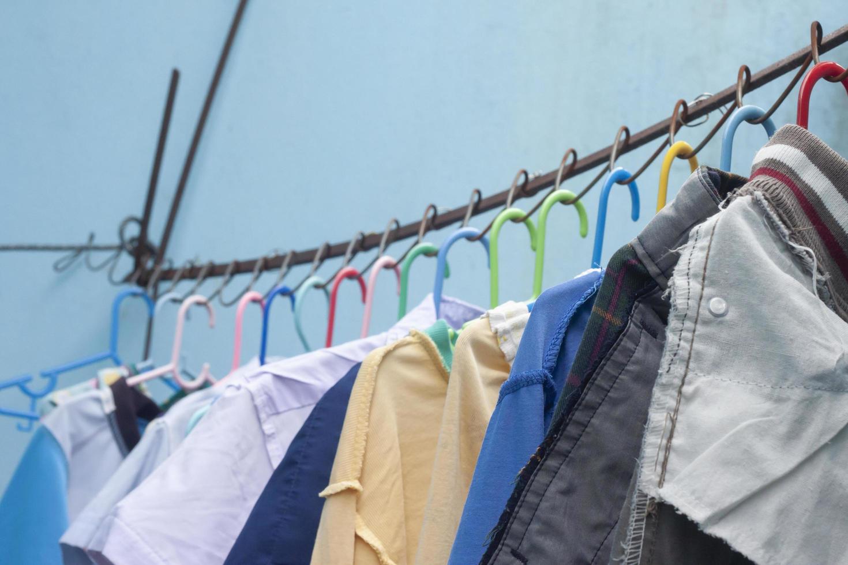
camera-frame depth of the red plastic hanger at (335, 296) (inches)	44.9
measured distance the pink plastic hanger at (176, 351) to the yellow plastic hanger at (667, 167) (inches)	25.8
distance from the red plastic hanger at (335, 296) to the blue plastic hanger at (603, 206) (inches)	12.0
